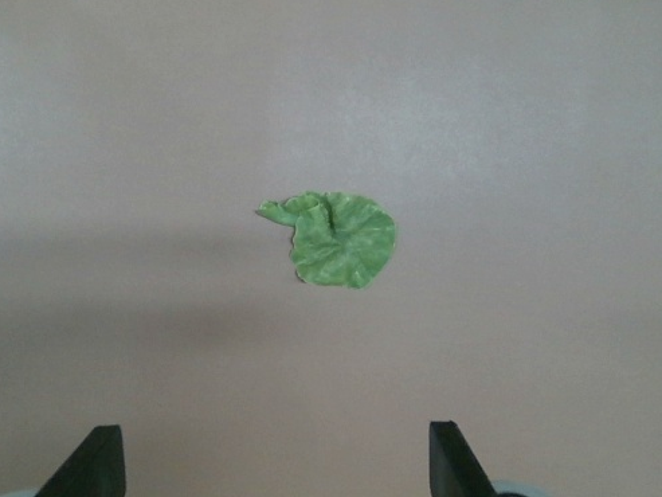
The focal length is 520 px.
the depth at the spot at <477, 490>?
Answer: Approximately 4.6 inches.
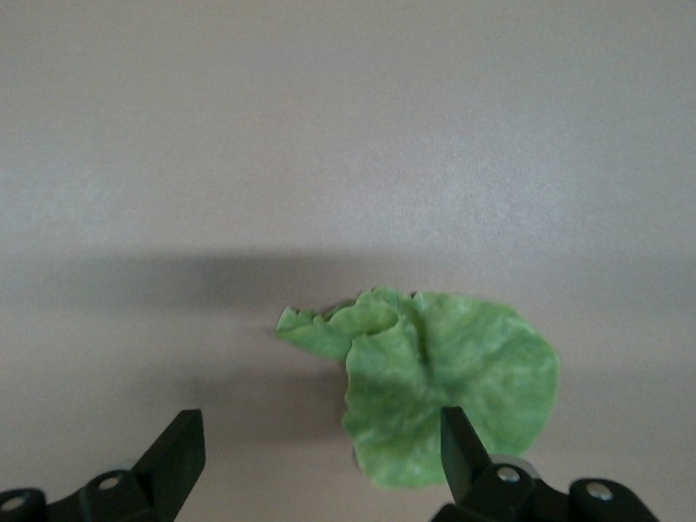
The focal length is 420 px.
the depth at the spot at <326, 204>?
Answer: Approximately 8.5 inches.
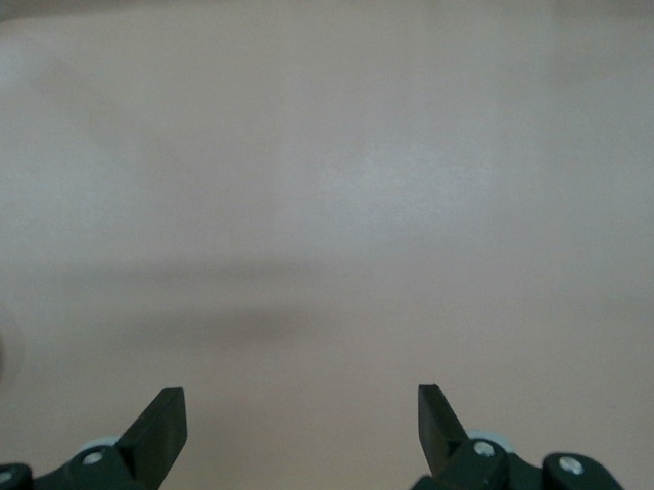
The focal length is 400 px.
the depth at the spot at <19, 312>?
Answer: Approximately 24.4 inches.
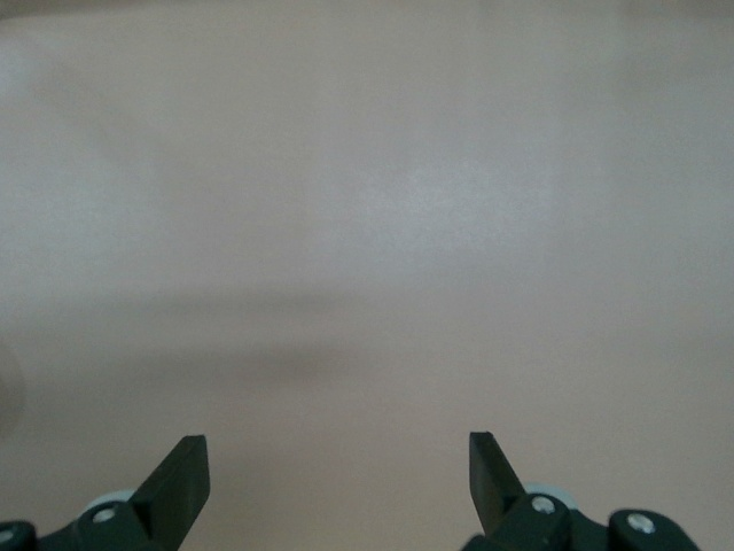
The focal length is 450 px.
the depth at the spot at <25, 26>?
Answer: Approximately 23.0 inches.
